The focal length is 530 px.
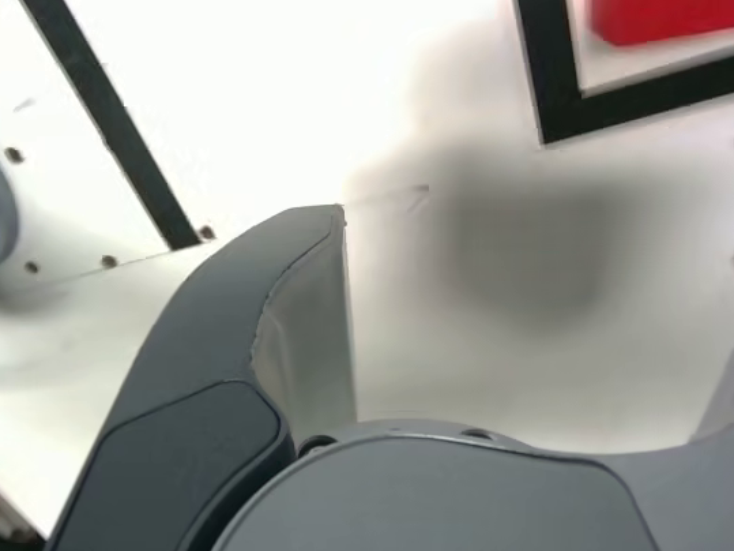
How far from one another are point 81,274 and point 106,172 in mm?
73

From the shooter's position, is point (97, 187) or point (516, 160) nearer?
point (516, 160)

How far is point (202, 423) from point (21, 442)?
1.374 feet

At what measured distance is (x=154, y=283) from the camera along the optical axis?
0.951ft

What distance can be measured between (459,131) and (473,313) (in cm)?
9.6

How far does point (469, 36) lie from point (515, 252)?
0.100 meters

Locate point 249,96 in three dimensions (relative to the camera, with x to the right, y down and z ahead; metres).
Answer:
(-0.051, -0.078, 0.226)

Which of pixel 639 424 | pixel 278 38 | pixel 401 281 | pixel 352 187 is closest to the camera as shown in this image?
pixel 278 38

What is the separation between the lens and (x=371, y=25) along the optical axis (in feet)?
0.672

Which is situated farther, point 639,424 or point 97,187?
point 639,424

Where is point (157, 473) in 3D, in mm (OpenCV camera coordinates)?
(-26, 25, 65)

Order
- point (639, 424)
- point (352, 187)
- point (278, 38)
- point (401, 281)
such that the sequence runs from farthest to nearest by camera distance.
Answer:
point (639, 424) > point (401, 281) > point (352, 187) > point (278, 38)

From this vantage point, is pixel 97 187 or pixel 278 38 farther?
pixel 97 187

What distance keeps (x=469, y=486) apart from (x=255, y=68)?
203 millimetres

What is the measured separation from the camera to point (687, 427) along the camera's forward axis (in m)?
0.302

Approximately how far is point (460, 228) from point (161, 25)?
0.158m

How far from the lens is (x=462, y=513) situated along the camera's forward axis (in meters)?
0.055

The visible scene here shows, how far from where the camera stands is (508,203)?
0.789 feet

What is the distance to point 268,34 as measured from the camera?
21.1 centimetres

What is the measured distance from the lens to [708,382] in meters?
0.283

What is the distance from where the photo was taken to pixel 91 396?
352 mm

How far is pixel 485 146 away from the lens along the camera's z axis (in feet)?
0.745

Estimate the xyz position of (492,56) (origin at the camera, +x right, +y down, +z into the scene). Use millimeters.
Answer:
(49, -85, 207)
